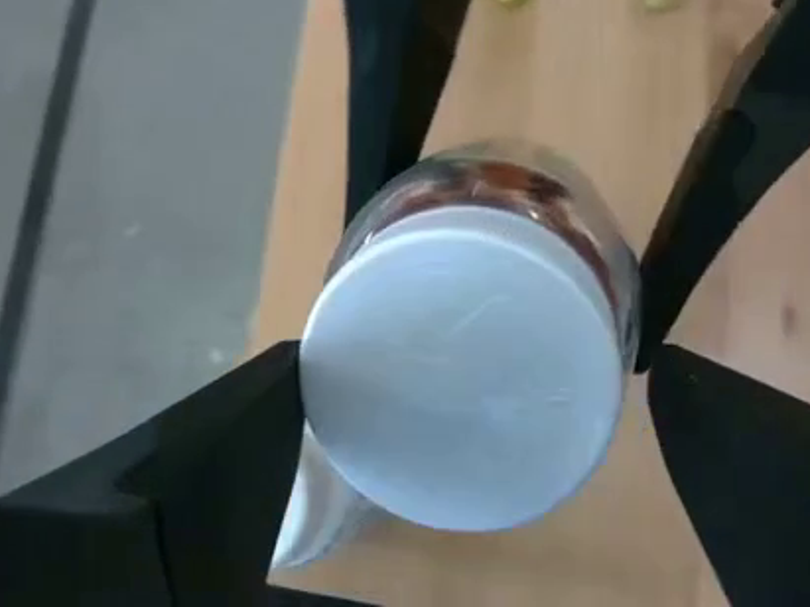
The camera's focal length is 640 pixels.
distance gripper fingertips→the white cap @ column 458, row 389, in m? I estimate 0.017 m.
